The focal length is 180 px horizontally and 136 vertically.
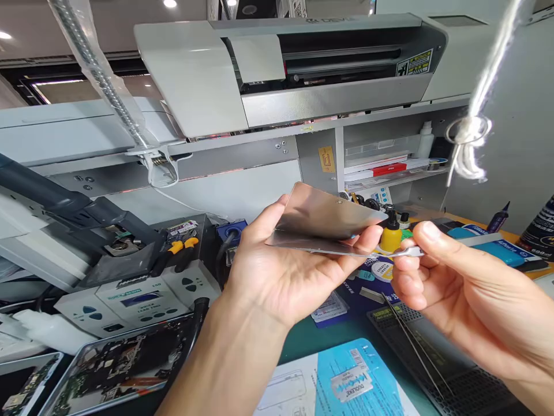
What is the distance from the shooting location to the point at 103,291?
270mm

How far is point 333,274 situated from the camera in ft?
0.487

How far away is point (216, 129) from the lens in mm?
252

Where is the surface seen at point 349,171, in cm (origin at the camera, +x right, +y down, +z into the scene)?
(14.2, -9.4, 35.6)

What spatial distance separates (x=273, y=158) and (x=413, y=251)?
0.426 meters

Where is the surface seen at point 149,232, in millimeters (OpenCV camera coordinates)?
(-227, 59, 339)

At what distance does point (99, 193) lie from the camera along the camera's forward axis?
422mm

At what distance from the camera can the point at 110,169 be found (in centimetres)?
40.4

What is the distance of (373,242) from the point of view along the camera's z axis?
0.457ft

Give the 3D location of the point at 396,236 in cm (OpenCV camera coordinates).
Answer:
(24.5, 7.7, 36.9)

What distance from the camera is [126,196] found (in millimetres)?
486

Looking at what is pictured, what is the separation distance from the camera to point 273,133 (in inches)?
10.99

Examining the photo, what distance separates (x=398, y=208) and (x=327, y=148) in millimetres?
369

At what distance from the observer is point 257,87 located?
0.272 meters
